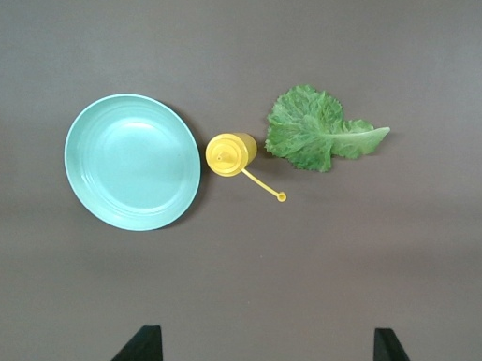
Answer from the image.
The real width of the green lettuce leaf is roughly 14.2 centimeters.
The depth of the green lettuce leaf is 51.7 centimeters.
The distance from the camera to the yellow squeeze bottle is 39.5 centimeters.
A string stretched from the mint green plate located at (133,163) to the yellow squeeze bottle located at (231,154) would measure 22.8 centimeters.
